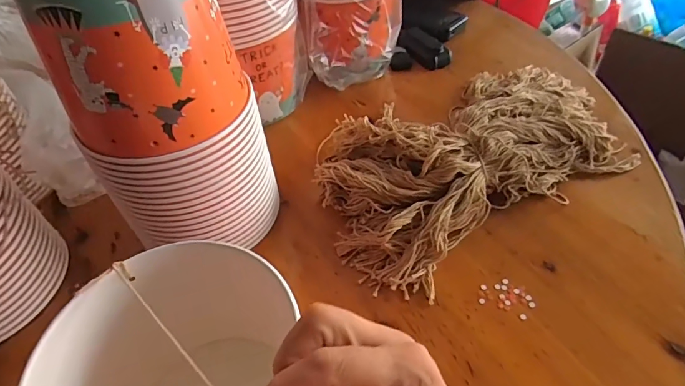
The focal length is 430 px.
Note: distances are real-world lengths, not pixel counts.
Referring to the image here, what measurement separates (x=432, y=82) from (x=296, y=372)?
57.4 cm

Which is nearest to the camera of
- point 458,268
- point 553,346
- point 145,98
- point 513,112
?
point 145,98

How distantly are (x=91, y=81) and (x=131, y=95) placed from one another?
0.027 metres

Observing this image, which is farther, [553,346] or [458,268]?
[458,268]

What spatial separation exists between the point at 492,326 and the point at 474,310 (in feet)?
0.069

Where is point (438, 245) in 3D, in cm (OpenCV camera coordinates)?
(9.6, 5.2, 42.9)

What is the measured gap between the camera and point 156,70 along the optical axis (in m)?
0.306

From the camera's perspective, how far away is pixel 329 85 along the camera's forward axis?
2.132ft

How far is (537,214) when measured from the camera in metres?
0.471

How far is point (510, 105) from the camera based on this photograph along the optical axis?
52.4cm

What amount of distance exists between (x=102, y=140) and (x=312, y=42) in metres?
0.336

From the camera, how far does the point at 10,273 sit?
40.0 cm

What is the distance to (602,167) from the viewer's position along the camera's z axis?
20.39 inches

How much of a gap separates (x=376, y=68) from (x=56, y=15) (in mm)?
454

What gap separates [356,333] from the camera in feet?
0.655

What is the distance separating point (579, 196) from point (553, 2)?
1915 mm

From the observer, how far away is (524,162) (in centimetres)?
47.9

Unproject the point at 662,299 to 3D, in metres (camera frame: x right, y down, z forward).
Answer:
(0.295, 0.098, 0.394)

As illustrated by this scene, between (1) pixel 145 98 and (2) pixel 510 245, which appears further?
(2) pixel 510 245

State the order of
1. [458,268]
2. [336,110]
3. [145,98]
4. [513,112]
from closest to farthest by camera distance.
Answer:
[145,98] → [458,268] → [513,112] → [336,110]

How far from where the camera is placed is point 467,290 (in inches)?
16.51

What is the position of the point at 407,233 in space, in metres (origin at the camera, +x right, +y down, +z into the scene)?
(0.068, 0.042, 0.446)
